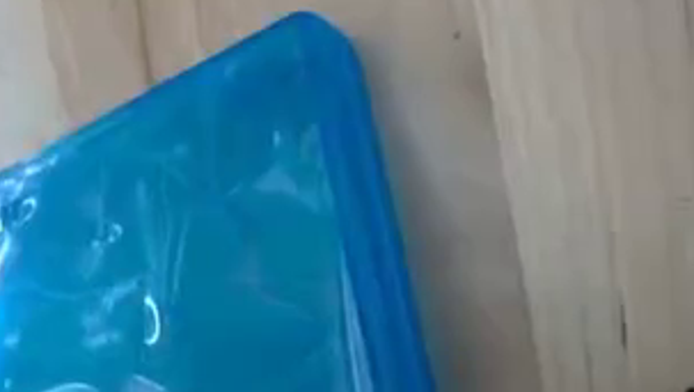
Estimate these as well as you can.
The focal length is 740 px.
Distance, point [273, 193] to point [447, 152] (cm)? 2.8 centimetres.
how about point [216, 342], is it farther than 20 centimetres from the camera Nope.
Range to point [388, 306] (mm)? 110 millimetres.
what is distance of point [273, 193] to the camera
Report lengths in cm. 12.0 centimetres.
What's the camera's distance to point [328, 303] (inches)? 4.5 inches.
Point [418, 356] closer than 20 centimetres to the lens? Yep.
